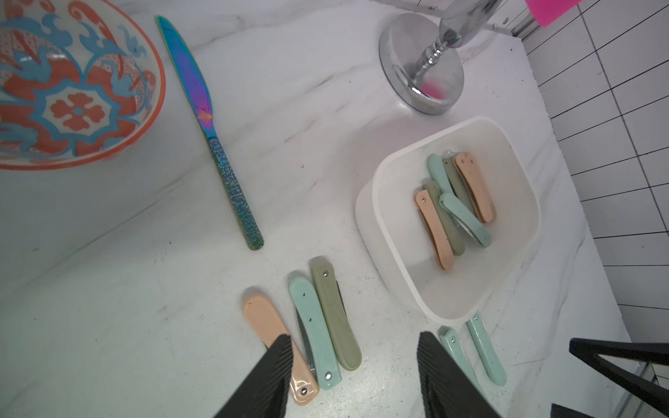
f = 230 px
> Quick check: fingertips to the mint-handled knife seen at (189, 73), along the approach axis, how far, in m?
0.185m.
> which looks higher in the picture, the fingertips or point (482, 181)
In the picture, point (482, 181) appears higher than the fingertips.
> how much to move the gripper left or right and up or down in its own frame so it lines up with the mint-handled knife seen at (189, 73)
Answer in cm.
It's 14.5cm left and 9.6cm up in the gripper's frame.
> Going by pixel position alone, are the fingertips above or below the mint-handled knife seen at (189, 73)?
The fingertips appear below the mint-handled knife seen at (189, 73) in the image.
